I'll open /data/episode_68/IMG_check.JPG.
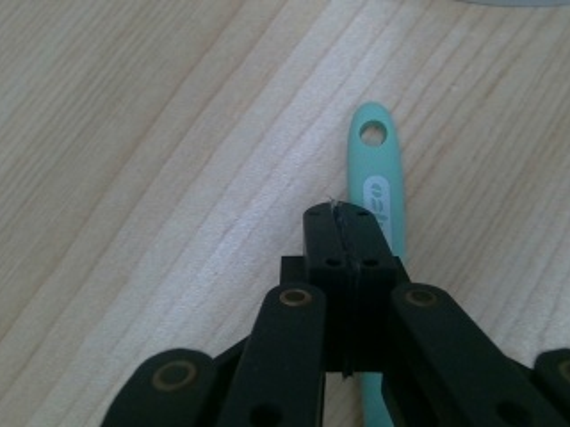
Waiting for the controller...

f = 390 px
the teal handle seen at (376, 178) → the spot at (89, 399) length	0.110 metres.
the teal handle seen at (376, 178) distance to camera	0.101 metres.
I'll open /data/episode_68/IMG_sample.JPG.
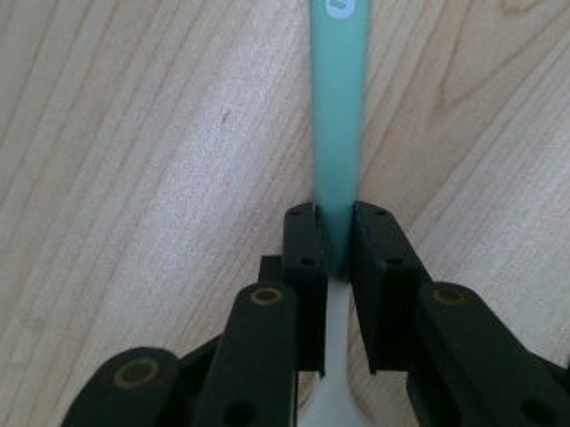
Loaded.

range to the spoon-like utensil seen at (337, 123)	0.083 metres.
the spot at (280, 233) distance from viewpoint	0.111 metres.
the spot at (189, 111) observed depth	0.106 metres.
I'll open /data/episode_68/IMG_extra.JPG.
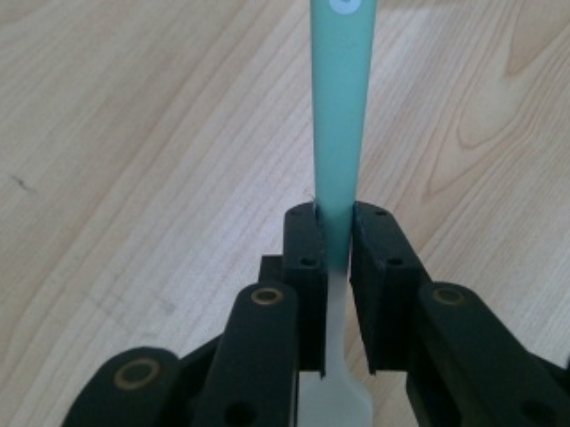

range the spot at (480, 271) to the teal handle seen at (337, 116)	0.133 metres.
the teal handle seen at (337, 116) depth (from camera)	0.079 metres.
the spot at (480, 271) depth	0.175 metres.
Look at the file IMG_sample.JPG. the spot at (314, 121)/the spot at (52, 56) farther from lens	The spot at (52, 56).
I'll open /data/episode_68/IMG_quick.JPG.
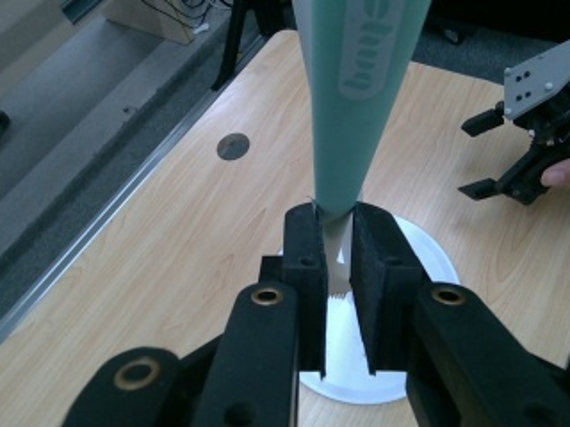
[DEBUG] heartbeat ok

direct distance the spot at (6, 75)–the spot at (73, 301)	1.058 metres.
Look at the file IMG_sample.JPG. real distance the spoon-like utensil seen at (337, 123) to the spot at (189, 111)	0.044 metres.
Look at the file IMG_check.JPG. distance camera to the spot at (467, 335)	0.060 metres.
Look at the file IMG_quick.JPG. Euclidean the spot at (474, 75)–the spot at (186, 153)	1.126 metres.
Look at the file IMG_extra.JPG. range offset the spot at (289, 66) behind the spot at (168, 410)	0.142 metres.
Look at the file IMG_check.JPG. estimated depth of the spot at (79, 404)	0.121 metres.
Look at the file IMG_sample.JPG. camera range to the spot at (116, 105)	0.107 metres.
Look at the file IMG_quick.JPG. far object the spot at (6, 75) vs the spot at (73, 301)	The spot at (6, 75).
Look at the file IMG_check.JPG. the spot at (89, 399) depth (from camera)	0.121 metres.
